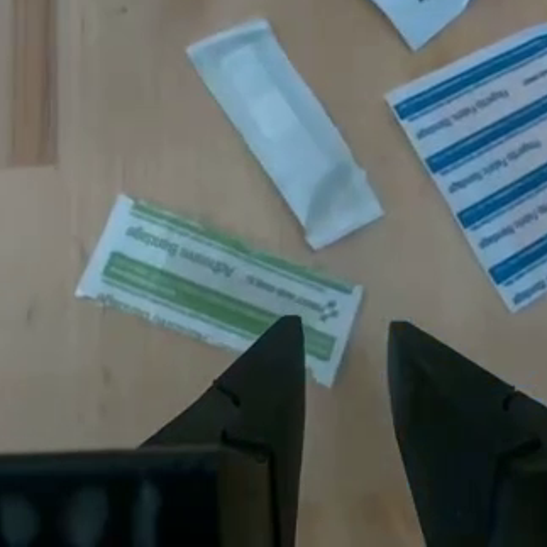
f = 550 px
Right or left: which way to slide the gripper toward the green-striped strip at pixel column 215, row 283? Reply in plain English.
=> Left, judging by the image.
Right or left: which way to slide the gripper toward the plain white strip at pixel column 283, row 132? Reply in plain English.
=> Left, judging by the image.
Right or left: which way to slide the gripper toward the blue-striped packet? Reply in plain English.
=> Right, judging by the image.
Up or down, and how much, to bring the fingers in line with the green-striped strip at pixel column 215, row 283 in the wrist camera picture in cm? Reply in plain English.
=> Approximately 0.5 cm up.
